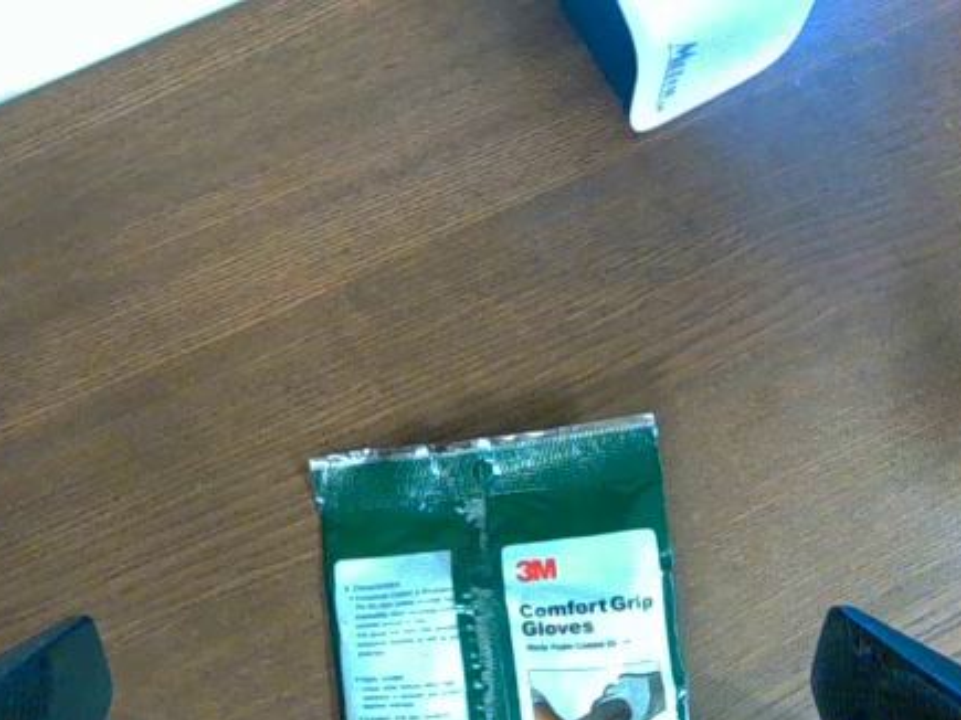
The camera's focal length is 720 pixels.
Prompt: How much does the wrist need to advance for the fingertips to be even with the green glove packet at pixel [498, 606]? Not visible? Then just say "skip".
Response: 0.145 m

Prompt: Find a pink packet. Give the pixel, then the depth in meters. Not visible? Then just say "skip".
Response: skip

